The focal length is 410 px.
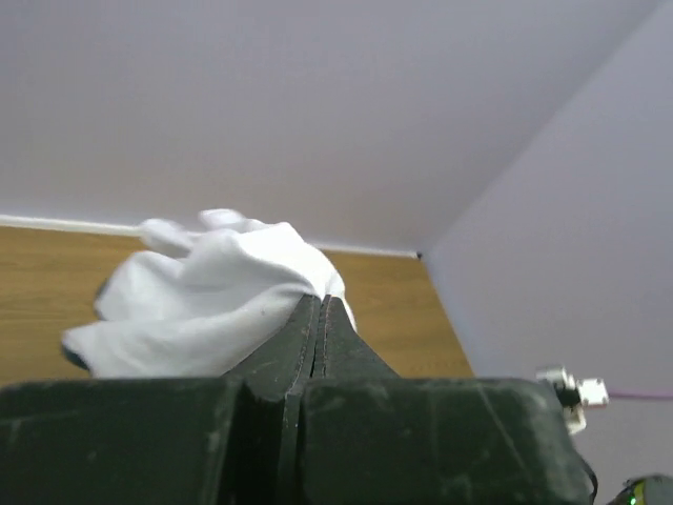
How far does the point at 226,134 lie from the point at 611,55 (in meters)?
0.67

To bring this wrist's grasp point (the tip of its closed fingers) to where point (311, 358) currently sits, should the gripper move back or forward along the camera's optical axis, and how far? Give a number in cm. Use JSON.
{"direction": "back", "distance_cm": 6.2}

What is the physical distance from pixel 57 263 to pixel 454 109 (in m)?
0.70

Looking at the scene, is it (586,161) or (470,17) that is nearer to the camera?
(470,17)

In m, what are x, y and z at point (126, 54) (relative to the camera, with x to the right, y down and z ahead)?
(-0.261, -0.250, 0.499)

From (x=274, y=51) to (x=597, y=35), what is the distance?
52.6cm

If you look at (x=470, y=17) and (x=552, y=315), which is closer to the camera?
(x=470, y=17)

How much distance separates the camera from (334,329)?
0.10m

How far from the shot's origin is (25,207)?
2.122ft

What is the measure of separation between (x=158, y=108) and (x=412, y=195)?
523mm

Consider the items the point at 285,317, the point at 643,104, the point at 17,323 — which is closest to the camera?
the point at 285,317

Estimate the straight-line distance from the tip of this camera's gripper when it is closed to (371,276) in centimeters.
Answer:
80.8

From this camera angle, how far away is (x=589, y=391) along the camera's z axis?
0.32 m

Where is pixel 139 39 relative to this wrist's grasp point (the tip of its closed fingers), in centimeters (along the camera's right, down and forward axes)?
(-23.4, -27.9, 33.9)

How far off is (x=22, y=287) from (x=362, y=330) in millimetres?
572

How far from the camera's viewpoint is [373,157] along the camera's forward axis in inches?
29.92

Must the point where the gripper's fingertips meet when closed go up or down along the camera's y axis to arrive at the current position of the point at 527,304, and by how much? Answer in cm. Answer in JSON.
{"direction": "down", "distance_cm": 7.8}

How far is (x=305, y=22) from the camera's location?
20.63 inches

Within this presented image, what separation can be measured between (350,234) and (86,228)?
52.2 cm

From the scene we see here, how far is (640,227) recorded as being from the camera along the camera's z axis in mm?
668

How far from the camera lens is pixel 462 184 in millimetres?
899

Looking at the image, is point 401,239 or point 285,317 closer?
point 285,317

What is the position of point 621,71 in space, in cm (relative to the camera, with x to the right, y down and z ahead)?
(48.2, -31.9, 69.4)

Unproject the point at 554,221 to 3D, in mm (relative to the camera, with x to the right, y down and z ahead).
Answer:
(420, -72, 798)

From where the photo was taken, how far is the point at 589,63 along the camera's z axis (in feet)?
2.32

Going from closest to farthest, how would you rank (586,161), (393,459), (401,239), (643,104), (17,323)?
(393,459), (17,323), (643,104), (586,161), (401,239)

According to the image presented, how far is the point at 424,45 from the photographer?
59.6 cm
